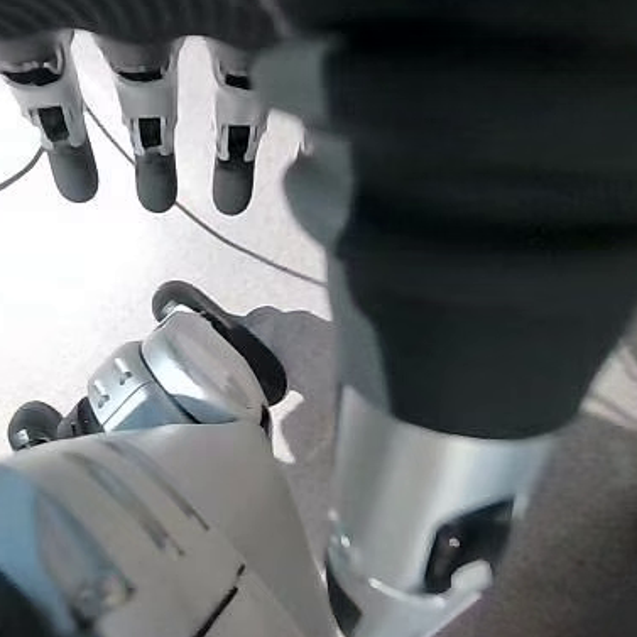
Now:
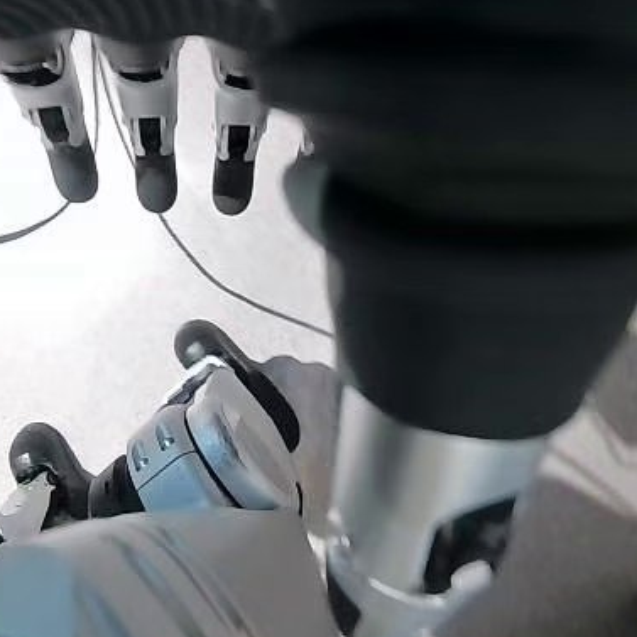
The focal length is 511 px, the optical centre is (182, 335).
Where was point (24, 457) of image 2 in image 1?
[21, 433]
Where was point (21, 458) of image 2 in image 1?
[18, 435]
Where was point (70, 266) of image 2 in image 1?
[46, 243]
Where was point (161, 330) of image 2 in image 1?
[143, 295]
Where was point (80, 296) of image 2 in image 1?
[60, 272]
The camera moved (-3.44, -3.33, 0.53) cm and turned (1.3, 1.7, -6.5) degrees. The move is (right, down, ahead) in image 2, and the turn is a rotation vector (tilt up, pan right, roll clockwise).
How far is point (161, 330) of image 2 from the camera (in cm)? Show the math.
In image 1: (143, 295)
Lens distortion: small
Without the rotation = (143, 295) rotated by (-1.3, -1.7, 6.5) degrees = (132, 302)
Shift in x = 132 - 161 = -29 px
Pixels from centre = 132 - 182 = -50 px
Depth = (focal length · move right - pixels from centre · move ahead) / shift = (511 · (-3.44) - (-50) · 0.53) / (-29) = (-1757.84 - (-26.5)) / (-29) = -1731.34 / (-29) = 59.7 cm
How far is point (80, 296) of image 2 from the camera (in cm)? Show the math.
In image 1: (60, 272)
Lens distortion: small
Without the rotation = (60, 272) rotated by (-1.3, -1.7, 6.5) degrees = (52, 269)
Shift in x = 52 - 80 = -28 px
Pixels from centre = 52 - 182 = -130 px
Depth = (focal length · move right - pixels from centre · move ahead) / shift = (511 · (-3.44) - (-130) · 0.53) / (-28) = (-1757.84 - (-68.9)) / (-28) = -1688.94 / (-28) = 60.3 cm
